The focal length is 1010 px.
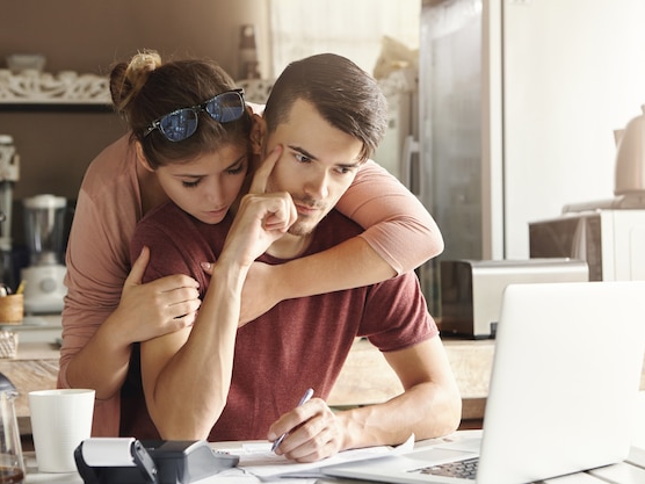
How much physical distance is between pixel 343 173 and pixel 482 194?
172 centimetres

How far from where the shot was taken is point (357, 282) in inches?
67.4

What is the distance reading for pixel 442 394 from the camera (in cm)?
166

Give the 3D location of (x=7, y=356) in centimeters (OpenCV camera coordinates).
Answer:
(-77, 28, 246)

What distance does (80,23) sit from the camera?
435cm

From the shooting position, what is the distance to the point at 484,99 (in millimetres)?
3238

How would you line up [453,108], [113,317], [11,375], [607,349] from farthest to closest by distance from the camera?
[453,108], [11,375], [113,317], [607,349]

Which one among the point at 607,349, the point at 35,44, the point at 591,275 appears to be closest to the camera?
the point at 607,349

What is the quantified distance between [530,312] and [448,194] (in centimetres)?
244

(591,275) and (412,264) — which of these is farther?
(591,275)

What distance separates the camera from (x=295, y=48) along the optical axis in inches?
177

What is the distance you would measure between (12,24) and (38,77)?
0.45 m

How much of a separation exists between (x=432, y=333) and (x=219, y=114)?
1.80ft

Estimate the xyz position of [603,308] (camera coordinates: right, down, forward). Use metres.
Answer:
(0.34, 0.08, 1.24)

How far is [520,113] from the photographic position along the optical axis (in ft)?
10.6

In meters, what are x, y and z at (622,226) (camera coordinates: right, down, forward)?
(0.85, -0.04, 2.85)

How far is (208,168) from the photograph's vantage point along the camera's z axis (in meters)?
1.60

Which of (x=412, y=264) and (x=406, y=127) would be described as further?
(x=406, y=127)

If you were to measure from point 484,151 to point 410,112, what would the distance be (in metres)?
0.70

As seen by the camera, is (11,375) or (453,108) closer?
(11,375)

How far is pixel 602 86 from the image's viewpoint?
10.8 feet

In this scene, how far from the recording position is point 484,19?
3.21 m

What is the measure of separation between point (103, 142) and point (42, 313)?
34.5 inches
